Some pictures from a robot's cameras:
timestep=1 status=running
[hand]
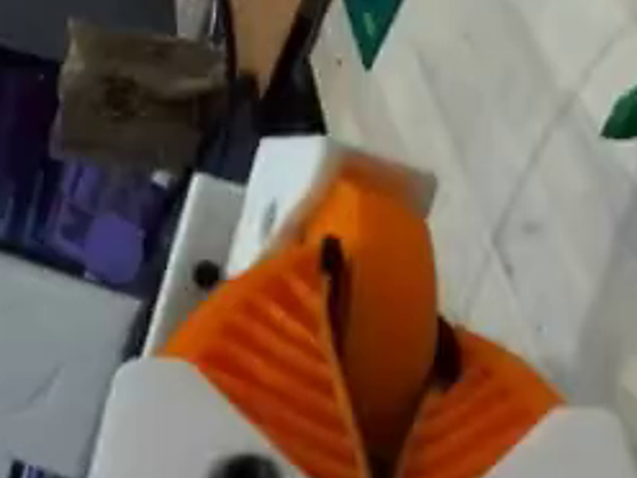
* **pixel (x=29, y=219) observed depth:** 216.3 centimetres
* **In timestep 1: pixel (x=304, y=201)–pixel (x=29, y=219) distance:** 206.4 centimetres
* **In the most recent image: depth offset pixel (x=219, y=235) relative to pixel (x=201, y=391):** 12.0 centimetres
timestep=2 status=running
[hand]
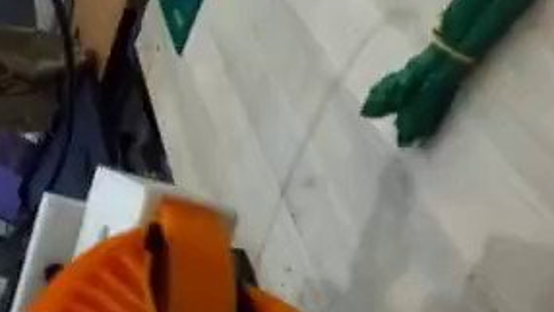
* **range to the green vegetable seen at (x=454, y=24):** 33.4 centimetres
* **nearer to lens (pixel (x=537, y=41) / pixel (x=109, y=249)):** pixel (x=109, y=249)
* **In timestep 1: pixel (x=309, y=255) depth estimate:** 18.6 centimetres
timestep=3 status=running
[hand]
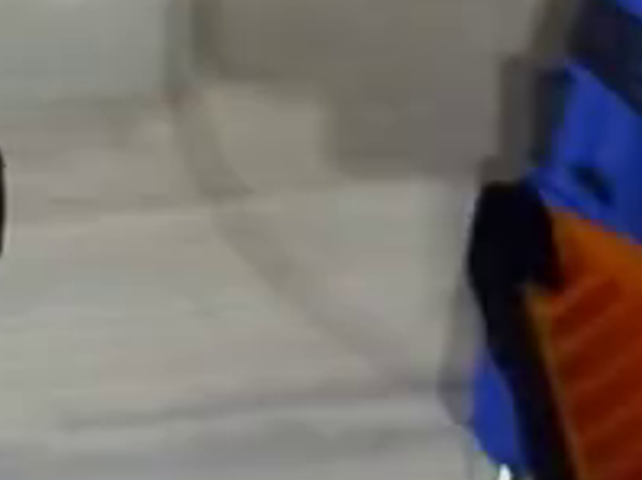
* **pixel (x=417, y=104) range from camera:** 44.6 centimetres
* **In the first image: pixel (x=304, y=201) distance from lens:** 20.4 centimetres
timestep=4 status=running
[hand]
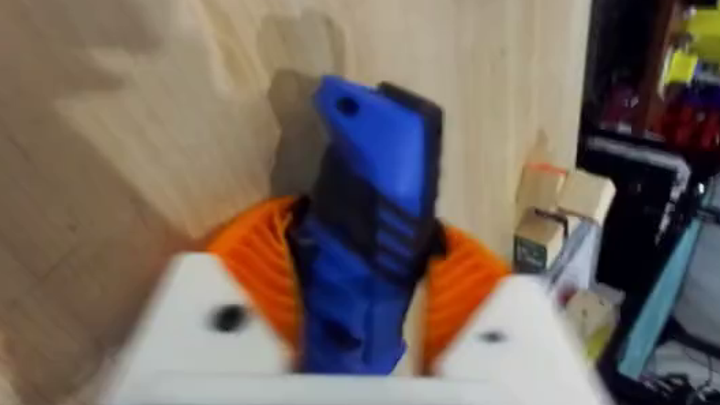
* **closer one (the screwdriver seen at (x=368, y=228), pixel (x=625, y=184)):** the screwdriver seen at (x=368, y=228)
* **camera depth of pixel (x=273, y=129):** 18.1 centimetres
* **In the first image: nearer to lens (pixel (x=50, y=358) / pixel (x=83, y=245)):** pixel (x=50, y=358)
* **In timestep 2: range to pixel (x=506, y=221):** 31.3 centimetres
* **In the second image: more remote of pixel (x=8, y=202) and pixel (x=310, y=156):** pixel (x=8, y=202)
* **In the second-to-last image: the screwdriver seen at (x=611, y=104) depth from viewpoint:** 41.0 centimetres
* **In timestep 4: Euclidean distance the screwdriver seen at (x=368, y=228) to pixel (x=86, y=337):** 9.5 centimetres
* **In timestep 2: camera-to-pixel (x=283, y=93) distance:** 51.3 centimetres
